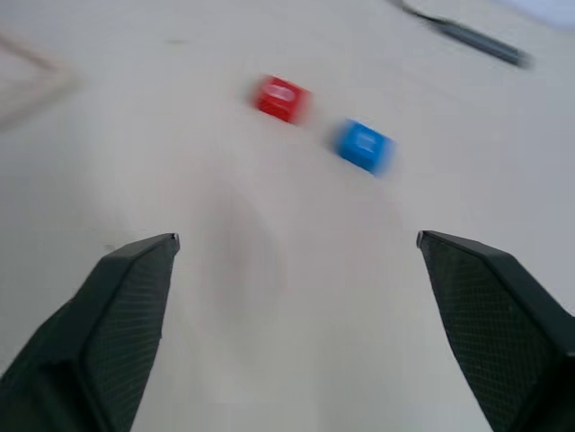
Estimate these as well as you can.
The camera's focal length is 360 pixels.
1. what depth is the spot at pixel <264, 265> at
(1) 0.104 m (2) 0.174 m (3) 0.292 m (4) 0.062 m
2
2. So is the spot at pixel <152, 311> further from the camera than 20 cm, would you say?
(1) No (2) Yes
1
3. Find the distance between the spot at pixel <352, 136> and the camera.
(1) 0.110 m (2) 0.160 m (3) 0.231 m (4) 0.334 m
3
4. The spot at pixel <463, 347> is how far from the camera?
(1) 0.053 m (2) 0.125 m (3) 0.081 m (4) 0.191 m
3
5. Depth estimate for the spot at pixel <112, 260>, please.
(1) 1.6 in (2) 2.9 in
2
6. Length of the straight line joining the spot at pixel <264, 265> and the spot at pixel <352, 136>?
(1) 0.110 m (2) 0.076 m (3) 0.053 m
1
